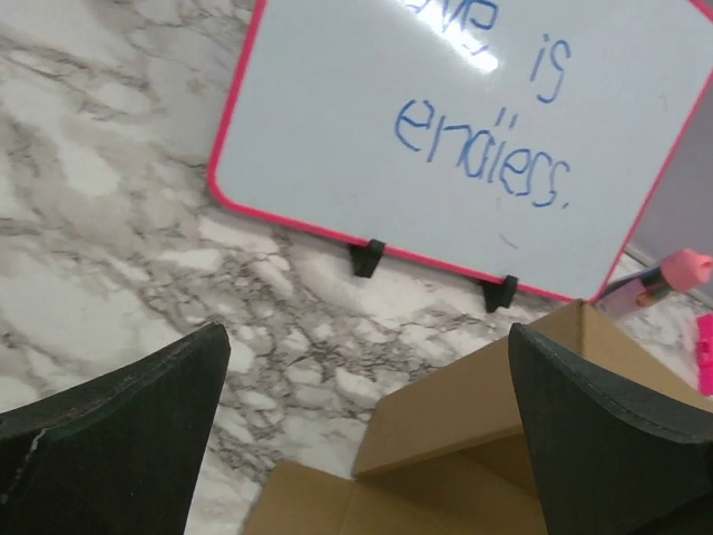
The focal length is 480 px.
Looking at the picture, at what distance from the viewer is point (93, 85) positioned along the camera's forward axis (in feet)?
1.164

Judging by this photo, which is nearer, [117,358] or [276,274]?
[117,358]

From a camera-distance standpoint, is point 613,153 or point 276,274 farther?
point 613,153

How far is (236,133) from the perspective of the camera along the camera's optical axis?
1.061 ft

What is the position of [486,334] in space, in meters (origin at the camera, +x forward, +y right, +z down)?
(0.448, 0.123, 0.064)

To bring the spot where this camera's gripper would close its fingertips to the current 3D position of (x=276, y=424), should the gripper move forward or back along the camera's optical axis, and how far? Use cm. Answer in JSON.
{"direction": "forward", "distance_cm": 16.2}

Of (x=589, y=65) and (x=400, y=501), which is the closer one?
(x=400, y=501)

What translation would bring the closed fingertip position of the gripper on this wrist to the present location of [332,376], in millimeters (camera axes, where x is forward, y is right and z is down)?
(197, -20, 57)

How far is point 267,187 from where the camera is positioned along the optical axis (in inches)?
13.52

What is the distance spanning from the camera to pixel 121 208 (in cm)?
32.4

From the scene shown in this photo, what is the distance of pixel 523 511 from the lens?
1.233 feet

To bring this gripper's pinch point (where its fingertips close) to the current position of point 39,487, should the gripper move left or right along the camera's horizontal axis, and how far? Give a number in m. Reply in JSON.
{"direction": "left", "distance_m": 0.048}

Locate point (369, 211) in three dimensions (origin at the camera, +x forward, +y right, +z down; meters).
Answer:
(0.376, 0.011, -0.043)

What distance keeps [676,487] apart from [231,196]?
1.030 ft

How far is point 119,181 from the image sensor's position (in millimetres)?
332

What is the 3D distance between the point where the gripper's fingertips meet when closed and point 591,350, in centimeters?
11.6

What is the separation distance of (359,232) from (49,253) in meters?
0.202

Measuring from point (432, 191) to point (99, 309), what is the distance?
249 millimetres

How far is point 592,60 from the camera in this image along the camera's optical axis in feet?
1.296

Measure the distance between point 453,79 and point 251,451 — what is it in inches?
11.64

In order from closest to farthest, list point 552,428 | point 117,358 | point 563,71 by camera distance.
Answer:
point 552,428 < point 117,358 < point 563,71

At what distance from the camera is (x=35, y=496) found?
0.229 feet

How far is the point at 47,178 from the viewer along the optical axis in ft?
1.014

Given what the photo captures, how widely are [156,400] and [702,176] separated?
70.5 centimetres

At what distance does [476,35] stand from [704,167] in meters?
0.421

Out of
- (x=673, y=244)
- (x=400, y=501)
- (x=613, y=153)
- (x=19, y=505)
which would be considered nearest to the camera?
(x=19, y=505)

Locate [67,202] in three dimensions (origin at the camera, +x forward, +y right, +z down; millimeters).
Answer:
(309, -177, -40)
